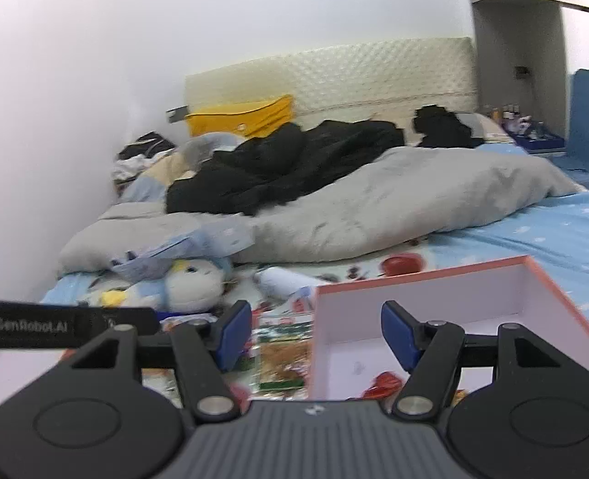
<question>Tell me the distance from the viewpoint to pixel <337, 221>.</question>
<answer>approximately 78.0 centimetres</answer>
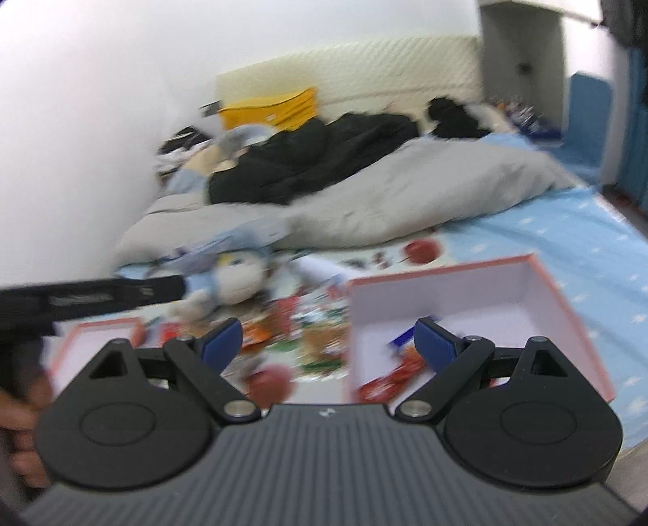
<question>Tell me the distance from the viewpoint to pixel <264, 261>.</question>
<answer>approximately 69.7 centimetres</answer>
